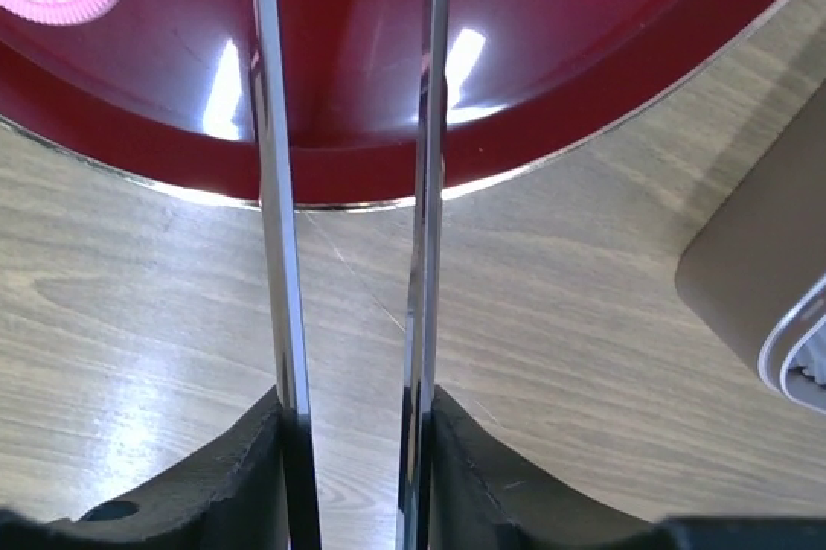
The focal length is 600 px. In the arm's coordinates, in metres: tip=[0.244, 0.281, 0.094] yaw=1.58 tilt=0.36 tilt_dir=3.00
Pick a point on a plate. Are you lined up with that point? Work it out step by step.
Plate: at (349, 115)
Going straight down, the gripper lands at: (340, 292)
Gap right in the image ≈ 0.005 m
Gap up in the image ≈ 0.063 m
Image right, in the arm's axes = (cos(yaw), sin(yaw)) = (cos(1.58), sin(1.58)) = (-0.009, 1.000)
Image up, in the arm's axes = (-sin(yaw), cos(yaw)) = (-1.000, -0.009)
Move = gap right × image right + gap up × image up = 0.005 × (-0.009, 1.000) + 0.063 × (-1.000, -0.009) = (-0.063, 0.004) m
New position = tip + move = (0.244, 0.281) + (-0.063, 0.004) = (0.181, 0.285) m
Length of the move = √((-0.063)² + 0.004²) = 0.063 m
Lined up (within 0.02 m)? 0.063 ≥ 0.02, so no
